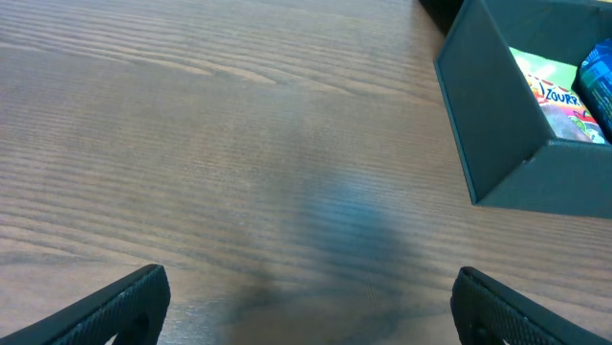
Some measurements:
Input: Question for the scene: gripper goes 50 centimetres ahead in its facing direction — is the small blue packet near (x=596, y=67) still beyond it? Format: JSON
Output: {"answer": false}
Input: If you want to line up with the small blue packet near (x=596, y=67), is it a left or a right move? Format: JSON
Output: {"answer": "right"}
